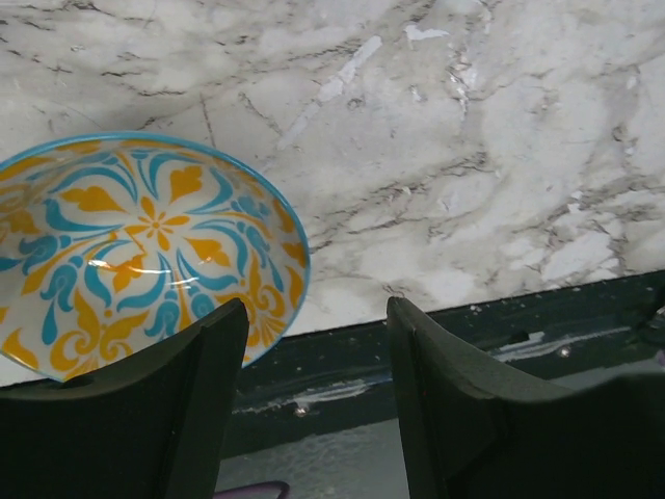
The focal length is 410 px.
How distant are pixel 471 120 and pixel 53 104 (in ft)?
0.607

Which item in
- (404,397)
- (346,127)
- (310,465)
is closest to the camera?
(404,397)

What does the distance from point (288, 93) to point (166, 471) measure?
14.9 centimetres

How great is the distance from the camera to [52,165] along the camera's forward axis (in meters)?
0.136

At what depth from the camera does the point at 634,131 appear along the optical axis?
0.240 metres

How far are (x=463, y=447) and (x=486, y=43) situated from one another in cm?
18.2

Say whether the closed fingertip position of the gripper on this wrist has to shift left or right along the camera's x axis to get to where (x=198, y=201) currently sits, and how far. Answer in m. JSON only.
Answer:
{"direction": "left", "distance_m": 0.054}

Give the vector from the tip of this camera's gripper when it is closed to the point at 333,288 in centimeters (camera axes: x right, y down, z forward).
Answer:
(0.5, 0.2, 10.2)

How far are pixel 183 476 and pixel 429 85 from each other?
0.594 ft

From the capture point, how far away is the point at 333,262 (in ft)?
0.784

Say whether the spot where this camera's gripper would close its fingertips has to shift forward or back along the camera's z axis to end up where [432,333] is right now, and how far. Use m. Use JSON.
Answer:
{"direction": "back", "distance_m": 0.045}

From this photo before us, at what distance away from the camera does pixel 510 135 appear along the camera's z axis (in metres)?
0.219

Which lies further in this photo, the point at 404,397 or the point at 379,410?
the point at 379,410

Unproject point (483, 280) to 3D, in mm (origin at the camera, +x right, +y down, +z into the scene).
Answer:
(103, 18, 284)

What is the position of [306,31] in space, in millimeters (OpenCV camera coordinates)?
(-12, -90, 163)

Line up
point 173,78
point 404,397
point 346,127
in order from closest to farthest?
point 404,397
point 173,78
point 346,127

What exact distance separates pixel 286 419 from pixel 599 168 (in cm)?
28.1

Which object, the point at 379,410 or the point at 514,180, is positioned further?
the point at 379,410

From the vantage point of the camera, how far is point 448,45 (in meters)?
0.181

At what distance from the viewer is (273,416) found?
0.313 meters

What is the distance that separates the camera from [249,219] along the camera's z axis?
7.28 inches

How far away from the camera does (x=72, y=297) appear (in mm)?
175

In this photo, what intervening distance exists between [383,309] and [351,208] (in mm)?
86

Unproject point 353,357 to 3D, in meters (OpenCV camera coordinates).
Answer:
(0.013, 0.074, 0.296)

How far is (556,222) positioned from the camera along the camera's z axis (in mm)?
269

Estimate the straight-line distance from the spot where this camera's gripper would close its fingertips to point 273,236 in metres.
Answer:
0.043

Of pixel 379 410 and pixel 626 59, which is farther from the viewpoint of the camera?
pixel 379 410
